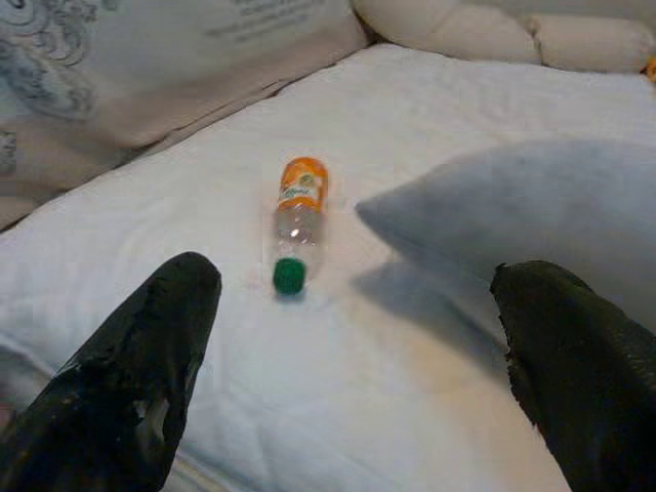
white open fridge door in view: false
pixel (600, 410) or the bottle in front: pixel (600, 410)
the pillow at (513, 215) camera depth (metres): 0.28
